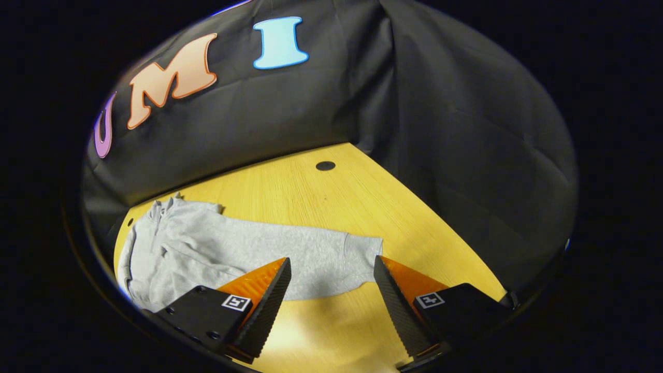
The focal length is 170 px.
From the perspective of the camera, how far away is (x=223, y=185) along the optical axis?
0.427m

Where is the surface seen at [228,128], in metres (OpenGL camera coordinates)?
(-0.318, 0.216, -0.404)

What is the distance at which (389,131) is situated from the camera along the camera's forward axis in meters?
0.610

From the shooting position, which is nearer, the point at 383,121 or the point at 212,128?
the point at 212,128

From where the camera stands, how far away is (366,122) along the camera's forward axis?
1.858ft

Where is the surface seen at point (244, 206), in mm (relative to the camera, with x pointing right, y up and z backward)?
(-204, -41, -351)

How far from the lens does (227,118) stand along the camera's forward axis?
0.387m

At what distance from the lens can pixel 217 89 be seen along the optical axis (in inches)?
12.52

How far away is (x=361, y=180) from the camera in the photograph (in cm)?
39.7

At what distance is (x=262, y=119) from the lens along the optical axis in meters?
0.431

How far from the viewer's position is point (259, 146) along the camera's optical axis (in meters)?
0.477

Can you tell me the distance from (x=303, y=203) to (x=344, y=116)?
1.246ft

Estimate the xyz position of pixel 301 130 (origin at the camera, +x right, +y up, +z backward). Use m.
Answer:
(-0.099, 0.222, -0.497)

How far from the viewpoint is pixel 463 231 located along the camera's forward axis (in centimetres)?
50.9

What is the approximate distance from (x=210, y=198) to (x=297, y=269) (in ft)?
1.155

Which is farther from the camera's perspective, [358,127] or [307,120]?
[358,127]

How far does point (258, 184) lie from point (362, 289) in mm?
376

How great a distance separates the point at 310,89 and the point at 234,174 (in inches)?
15.46

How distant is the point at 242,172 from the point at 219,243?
0.994 ft

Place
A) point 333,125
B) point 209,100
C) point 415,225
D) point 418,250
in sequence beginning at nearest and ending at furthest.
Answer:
point 418,250 < point 415,225 < point 209,100 < point 333,125

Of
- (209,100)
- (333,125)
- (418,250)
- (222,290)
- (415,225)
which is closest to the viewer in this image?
(222,290)

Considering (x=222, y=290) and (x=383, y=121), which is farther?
(x=383, y=121)

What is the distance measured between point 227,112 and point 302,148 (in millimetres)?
293
